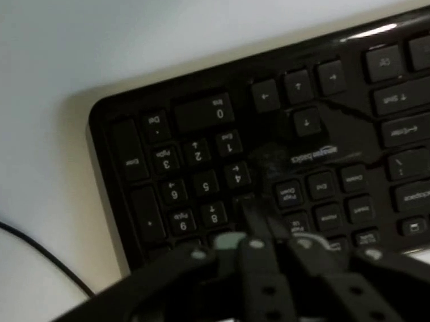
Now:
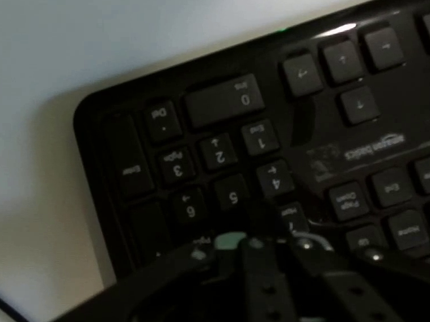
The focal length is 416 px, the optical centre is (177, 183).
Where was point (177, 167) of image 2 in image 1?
[166, 162]
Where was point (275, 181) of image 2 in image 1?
[237, 176]
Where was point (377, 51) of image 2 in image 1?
[326, 80]
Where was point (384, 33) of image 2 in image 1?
[334, 65]
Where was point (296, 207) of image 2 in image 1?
[251, 196]
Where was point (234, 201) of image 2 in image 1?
[206, 189]
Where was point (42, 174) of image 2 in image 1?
[65, 156]
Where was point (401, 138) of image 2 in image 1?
[335, 149]
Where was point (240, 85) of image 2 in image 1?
[217, 101]
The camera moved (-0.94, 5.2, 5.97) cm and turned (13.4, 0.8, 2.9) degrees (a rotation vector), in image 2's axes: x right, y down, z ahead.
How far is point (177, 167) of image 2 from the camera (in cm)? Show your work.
In image 1: (166, 162)
Lens distortion: small
Without the rotation = (166, 162) rotated by (-13.4, -0.8, -2.9) degrees = (161, 261)
Disparity in y = 261 - 167 = 94 px
Pixels from centre = 261 - 183 = 78 px
Depth = (focal length * move down - pixels from centre * move ahead) / disparity = (416 * 5.2 - 78 * 5.97) / 94 = (2163.2 - 465.66) / 94 = 1697.54 / 94 = 18.1 cm
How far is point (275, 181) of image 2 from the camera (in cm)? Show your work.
In image 1: (237, 176)
Lens distortion: small
Without the rotation = (237, 176) rotated by (-13.4, -0.8, -2.9) degrees = (234, 272)
Disparity in y = 272 - 181 = 91 px
Pixels from centre = 272 - 183 = 89 px
Depth = (focal length * move down - pixels from centre * move ahead) / disparity = (416 * 5.2 - 89 * 5.97) / 91 = (2163.2 - 531.33) / 91 = 1631.87 / 91 = 17.9 cm
